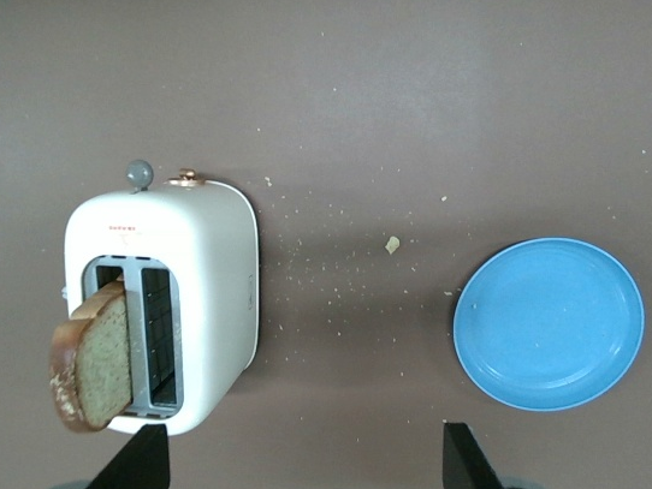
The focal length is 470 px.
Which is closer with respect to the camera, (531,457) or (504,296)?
(504,296)

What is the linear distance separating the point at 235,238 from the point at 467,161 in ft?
0.84

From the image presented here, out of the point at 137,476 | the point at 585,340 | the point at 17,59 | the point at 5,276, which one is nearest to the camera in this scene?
the point at 137,476

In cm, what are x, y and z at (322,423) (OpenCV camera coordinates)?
(-0.3, 22.3, 57.4)

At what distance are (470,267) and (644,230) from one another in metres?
0.18

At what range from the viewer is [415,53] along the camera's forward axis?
48.0cm

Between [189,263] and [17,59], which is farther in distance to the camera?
[17,59]

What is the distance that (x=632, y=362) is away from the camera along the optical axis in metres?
0.48

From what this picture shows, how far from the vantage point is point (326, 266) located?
1.755ft

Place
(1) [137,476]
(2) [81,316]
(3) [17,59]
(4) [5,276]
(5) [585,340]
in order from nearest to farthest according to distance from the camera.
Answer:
(1) [137,476]
(2) [81,316]
(5) [585,340]
(3) [17,59]
(4) [5,276]

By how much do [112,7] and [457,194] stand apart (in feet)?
1.39

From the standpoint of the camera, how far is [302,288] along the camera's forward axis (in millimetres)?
544

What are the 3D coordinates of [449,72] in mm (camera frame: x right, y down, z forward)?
(127, -177, 479)

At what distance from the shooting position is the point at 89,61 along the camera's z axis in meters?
0.53

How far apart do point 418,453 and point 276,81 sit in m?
0.47

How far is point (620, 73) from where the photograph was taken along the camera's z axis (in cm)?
45.7

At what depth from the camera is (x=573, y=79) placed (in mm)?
464

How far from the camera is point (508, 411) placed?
1.765 feet

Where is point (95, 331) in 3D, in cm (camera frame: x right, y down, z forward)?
(-17.9, 6.8, 36.4)

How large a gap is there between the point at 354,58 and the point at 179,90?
195 mm

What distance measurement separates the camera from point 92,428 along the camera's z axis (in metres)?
0.37

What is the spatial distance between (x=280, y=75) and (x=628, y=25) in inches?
13.71
